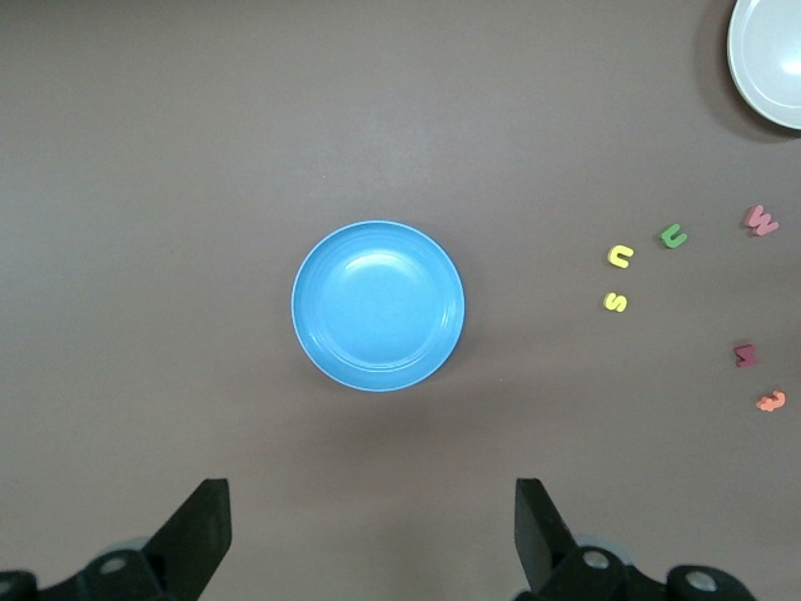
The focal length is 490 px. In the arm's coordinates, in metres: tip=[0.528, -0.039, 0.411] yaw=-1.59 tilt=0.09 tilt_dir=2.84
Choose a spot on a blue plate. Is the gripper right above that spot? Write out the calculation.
Blue plate: pixel (313, 337)
Spot straight below the gripper: (404, 298)
Offset right in the picture ≈ -0.106 m
Offset up in the picture ≈ -0.042 m
Picture right, in the arm's axes = (cos(yaw), sin(yaw)) = (cos(-1.59), sin(-1.59)) = (-0.019, -1.000)
Picture up, in the arm's axes = (-sin(yaw), cos(yaw)) = (1.000, -0.019)
Move = offset right · picture right + offset up · picture up = -0.106 · (-0.019, -1.000) + (-0.042) · (1.000, -0.019) = (-0.040, 0.107) m
Goal = tip + move = (0.528, -0.039) + (-0.040, 0.107) = (0.488, 0.068) m
Length of the move = √((-0.040)² + 0.107²) = 0.114 m
Lined up (within 0.02 m)? 0.114 ≥ 0.02, so no
